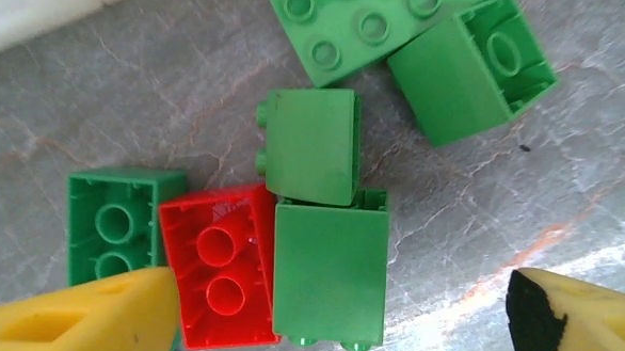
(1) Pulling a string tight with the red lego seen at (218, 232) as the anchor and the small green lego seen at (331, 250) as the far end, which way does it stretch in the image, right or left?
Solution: Right
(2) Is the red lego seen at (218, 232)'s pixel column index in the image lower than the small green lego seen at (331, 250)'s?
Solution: Yes
